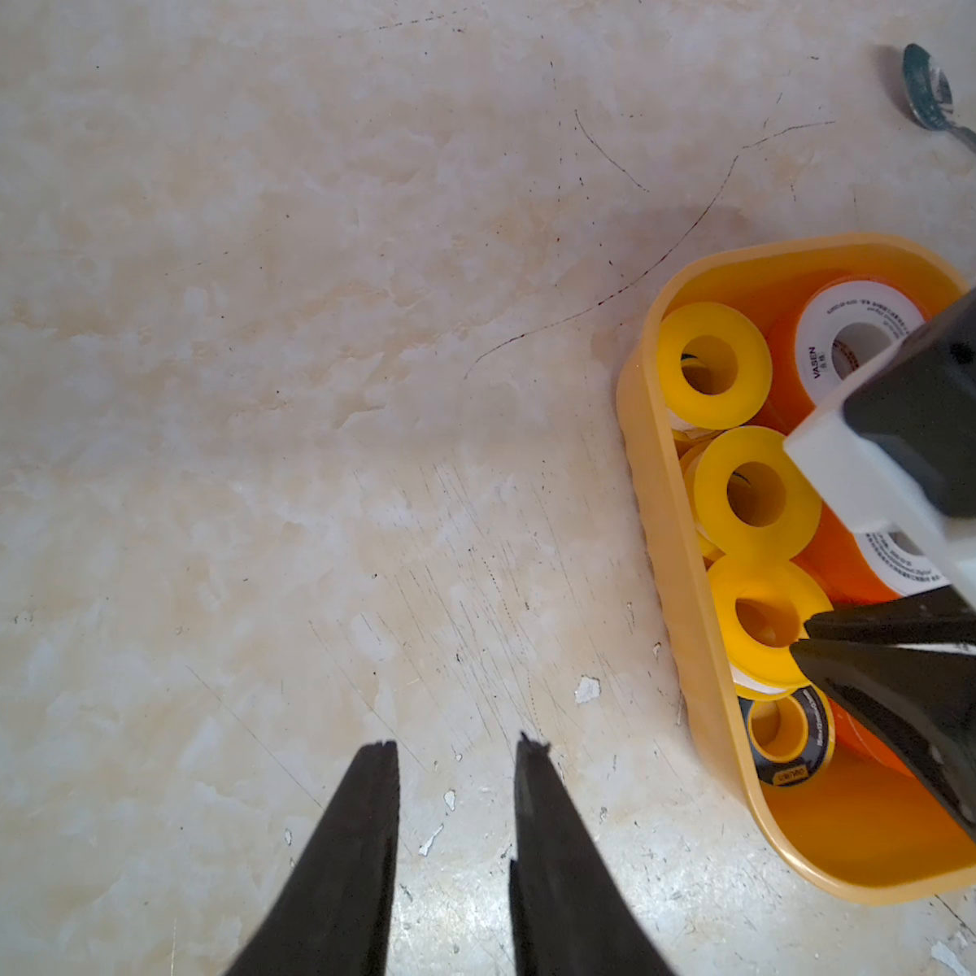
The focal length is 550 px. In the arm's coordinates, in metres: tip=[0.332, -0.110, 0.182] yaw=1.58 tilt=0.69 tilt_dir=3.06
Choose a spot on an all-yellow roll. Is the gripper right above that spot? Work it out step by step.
All-yellow roll: pixel (755, 499)
Going straight down, the gripper lands at: (417, 667)
Offset right in the picture ≈ 0.156 m
Offset up in the picture ≈ 0.072 m
Picture right, in the arm's axes = (cos(yaw), sin(yaw)) = (cos(1.58), sin(1.58)) = (-0.009, 1.000)
Picture up, in the arm's axes = (-sin(yaw), cos(yaw)) = (-1.000, -0.009)
Move = offset right · picture right + offset up · picture up = 0.156 · (-0.009, 1.000) + 0.072 · (-1.000, -0.009) = (-0.073, 0.155) m
New position = tip + move = (0.332, -0.110) + (-0.073, 0.155) = (0.259, 0.045) m
Distance to move = √((-0.073)² + 0.155²) = 0.171 m
Lined up (within 0.02 m)? 0.171 ≥ 0.02, so no
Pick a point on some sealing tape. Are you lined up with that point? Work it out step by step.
Sealing tape: pixel (792, 723)
Going straight down, the gripper lands at: (417, 667)
Offset right in the picture ≈ 0.170 m
Offset up in the picture ≈ -0.023 m
Picture right, in the arm's axes = (cos(yaw), sin(yaw)) = (cos(1.58), sin(1.58)) = (-0.009, 1.000)
Picture up, in the arm's axes = (-sin(yaw), cos(yaw)) = (-1.000, -0.009)
Move = offset right · picture right + offset up · picture up = 0.170 · (-0.009, 1.000) + (-0.023) · (-1.000, -0.009) = (0.021, 0.170) m
New position = tip + move = (0.332, -0.110) + (0.021, 0.170) = (0.353, 0.060) m
Distance to move = √(0.021² + 0.170²) = 0.171 m
Lined up (within 0.02 m)? 0.171 ≥ 0.02, so no
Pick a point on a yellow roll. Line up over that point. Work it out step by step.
Yellow roll: pixel (711, 357)
Going straight down, the gripper lands at: (417, 667)
Offset right in the picture ≈ 0.138 m
Offset up in the picture ≈ 0.135 m
Picture right, in the arm's axes = (cos(yaw), sin(yaw)) = (cos(1.58), sin(1.58)) = (-0.009, 1.000)
Picture up, in the arm's axes = (-sin(yaw), cos(yaw)) = (-1.000, -0.009)
Move = offset right · picture right + offset up · picture up = 0.138 · (-0.009, 1.000) + 0.135 · (-1.000, -0.009) = (-0.136, 0.137) m
New position = tip + move = (0.332, -0.110) + (-0.136, 0.137) = (0.196, 0.027) m
Distance to move = √((-0.136)² + 0.137²) = 0.193 m
Lined up before the move (within 0.02 m)? 0.193 ≥ 0.02, so no
